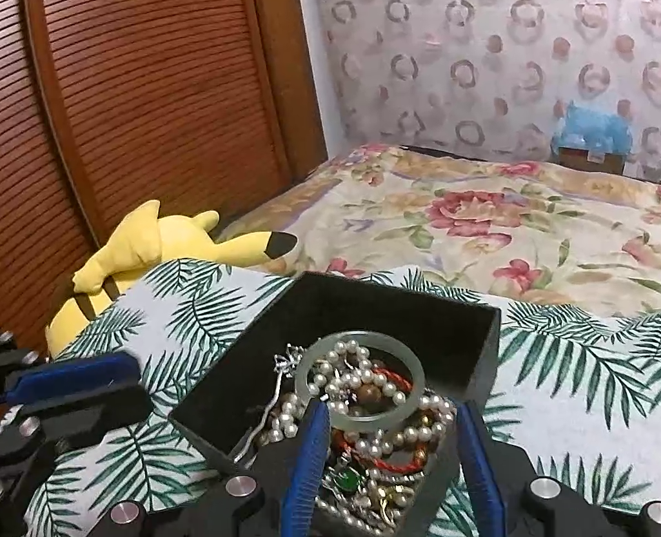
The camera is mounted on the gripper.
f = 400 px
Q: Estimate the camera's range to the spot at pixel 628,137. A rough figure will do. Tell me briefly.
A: Approximately 1344 mm.
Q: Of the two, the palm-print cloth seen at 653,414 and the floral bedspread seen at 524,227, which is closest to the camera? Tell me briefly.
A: The palm-print cloth is closer to the camera.
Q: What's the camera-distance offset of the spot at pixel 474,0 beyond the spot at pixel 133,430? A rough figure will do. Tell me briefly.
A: Roughly 1223 mm.
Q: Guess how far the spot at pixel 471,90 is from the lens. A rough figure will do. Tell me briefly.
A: Looks like 1742 mm.
